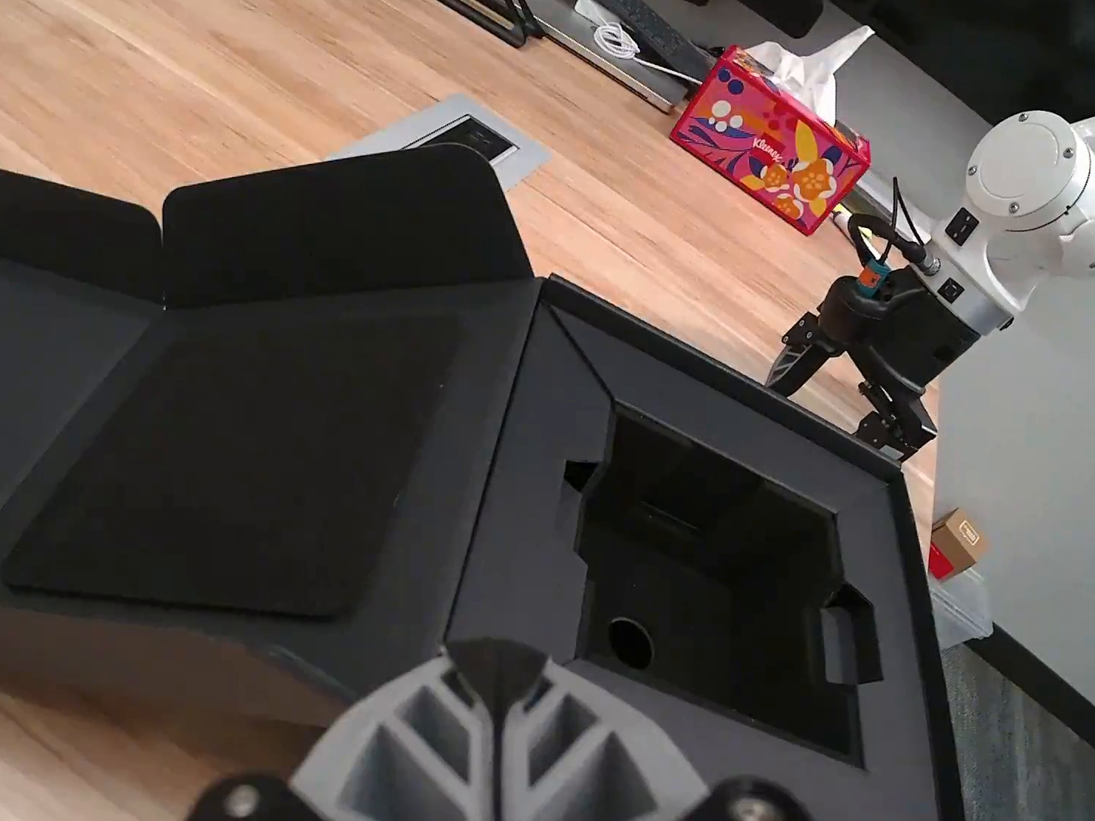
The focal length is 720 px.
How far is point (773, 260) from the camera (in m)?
0.814
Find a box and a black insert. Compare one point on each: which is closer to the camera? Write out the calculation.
Box: at (797, 163), depth ≈ 85.5 cm
Black insert: at (718, 600), depth ≈ 37.0 cm
Comparison: 37.0 < 85.5
Closer to the camera: black insert
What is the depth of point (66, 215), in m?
0.349
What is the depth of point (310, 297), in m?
0.344
